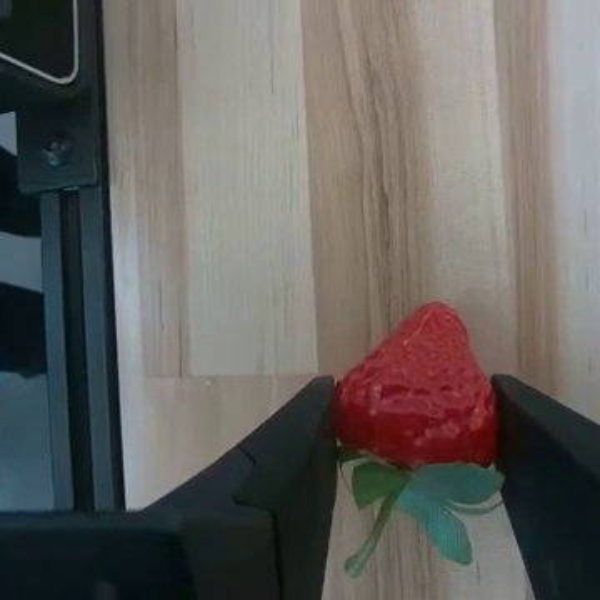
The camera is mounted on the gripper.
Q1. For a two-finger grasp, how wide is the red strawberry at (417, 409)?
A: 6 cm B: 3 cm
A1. B: 3 cm

